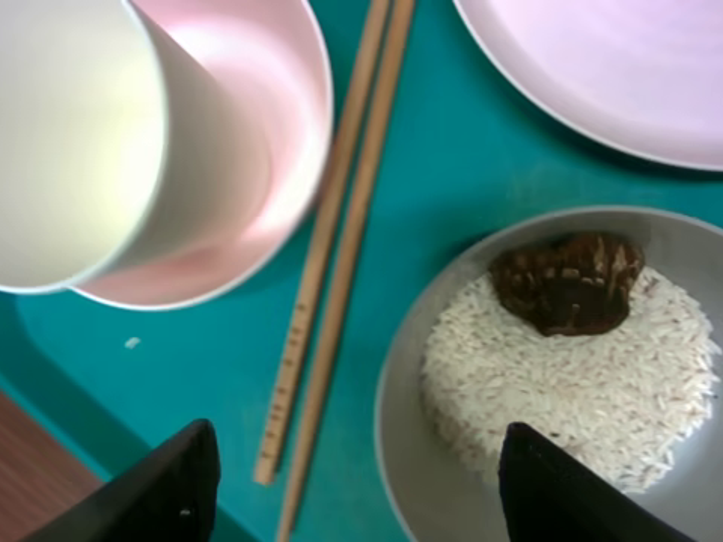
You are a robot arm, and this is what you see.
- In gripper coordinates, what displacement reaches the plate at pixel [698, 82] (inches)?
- The gripper should go 4.3 in right, 2.4 in up and 3.7 in forward.
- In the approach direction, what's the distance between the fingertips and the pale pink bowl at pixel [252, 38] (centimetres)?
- That'd be 12.0 cm.
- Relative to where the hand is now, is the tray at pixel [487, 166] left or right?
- Looks like right.
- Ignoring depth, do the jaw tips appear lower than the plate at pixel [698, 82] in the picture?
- Yes.
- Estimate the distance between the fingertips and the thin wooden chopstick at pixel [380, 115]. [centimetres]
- 12.3 cm, roughly.
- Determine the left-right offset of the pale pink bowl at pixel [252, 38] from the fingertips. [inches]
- I'd say 1.5 in left.
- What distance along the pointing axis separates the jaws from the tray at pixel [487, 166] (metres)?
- It's 0.103 m.
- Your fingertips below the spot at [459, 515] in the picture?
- No.
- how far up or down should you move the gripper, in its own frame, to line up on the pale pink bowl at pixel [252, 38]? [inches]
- Go 2.9 in up.
